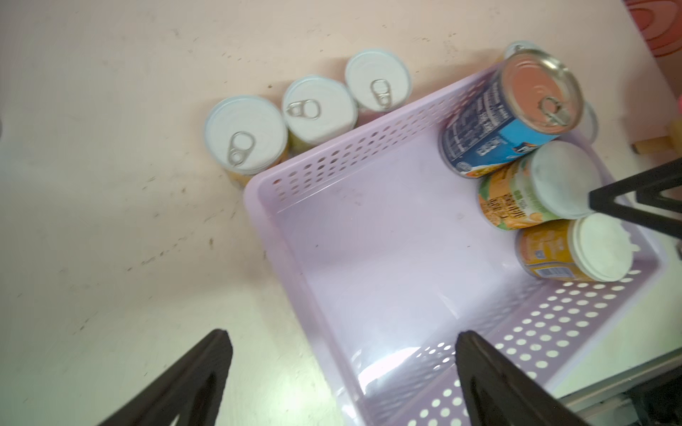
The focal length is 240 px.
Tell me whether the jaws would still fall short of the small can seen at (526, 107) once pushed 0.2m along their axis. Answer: nope
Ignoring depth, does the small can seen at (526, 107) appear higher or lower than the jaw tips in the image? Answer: higher
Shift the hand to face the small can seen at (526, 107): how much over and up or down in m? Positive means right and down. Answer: 0.168, -0.068
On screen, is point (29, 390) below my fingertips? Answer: yep
